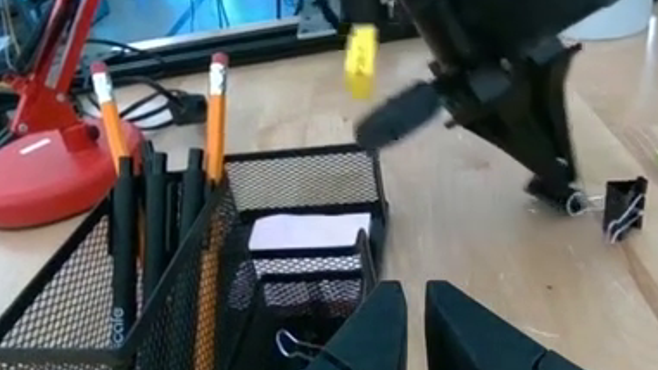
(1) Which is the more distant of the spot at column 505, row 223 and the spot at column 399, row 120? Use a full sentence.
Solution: Comparing the spot at column 505, row 223 with the spot at column 399, row 120, the object at greater depth is the spot at column 505, row 223.
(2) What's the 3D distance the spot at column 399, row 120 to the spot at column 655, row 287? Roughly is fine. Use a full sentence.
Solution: distance from the spot at column 399, row 120 to the spot at column 655, row 287 is roughly 6 inches
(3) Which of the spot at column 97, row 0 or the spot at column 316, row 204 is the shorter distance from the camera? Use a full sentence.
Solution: Looking at the spot at column 97, row 0 and the spot at column 316, row 204, what sits nearer the lens is the spot at column 316, row 204.
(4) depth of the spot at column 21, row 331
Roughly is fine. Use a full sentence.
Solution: The camera sees the spot at column 21, row 331 at a depth of 7 inches.
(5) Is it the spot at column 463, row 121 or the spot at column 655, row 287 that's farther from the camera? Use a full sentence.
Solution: Measured from the camera, the farther of the spot at column 463, row 121 and the spot at column 655, row 287 is the spot at column 463, row 121.
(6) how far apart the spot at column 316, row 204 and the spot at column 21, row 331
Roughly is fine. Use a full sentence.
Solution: The spot at column 21, row 331 lies at a distance from the spot at column 316, row 204 of about 8 inches.
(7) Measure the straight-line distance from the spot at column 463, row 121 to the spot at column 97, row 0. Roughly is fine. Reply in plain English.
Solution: Straight-line distance, the spot at column 463, row 121 to the spot at column 97, row 0: 12 inches.
